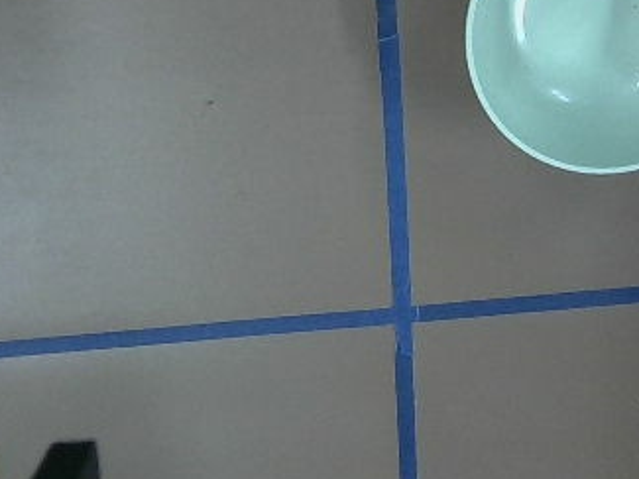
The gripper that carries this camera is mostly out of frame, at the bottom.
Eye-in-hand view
Centering the tool tip on the green bowl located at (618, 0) calls for a sideways translation of 5.7 inches to the right.
In gripper coordinates, the vertical delta from the gripper's pointing axis to the green bowl is 3.4 inches up.
The z-distance from the camera to the green bowl is 18.0 inches.
